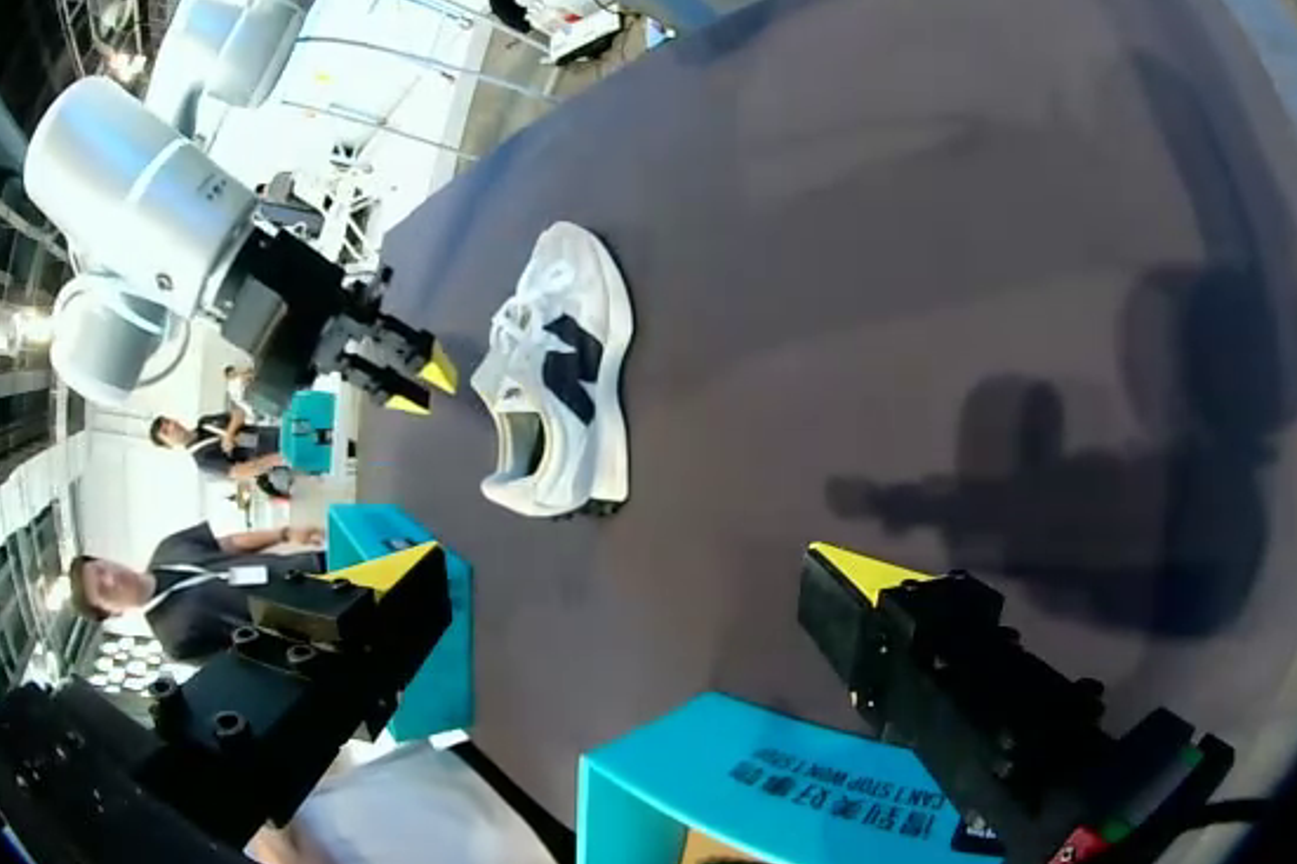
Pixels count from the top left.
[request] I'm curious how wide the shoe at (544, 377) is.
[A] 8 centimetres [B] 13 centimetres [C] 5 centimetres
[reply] B
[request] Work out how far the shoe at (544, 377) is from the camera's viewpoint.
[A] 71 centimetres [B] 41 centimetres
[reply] B
